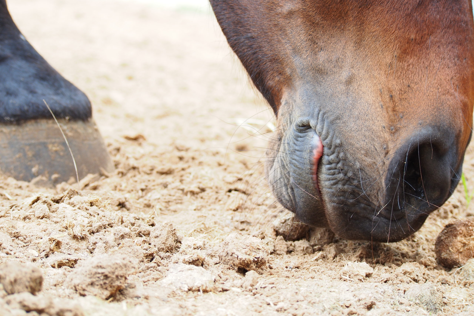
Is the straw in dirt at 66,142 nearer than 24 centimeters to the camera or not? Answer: no
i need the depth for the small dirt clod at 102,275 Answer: Along the camera's viewing axis, the small dirt clod at 102,275 is 37.1 centimeters out.
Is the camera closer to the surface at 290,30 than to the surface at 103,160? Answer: yes
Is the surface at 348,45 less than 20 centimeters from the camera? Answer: no
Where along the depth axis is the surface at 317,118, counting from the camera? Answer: In camera coordinates, the surface at 317,118 has a depth of 44.4 centimeters.
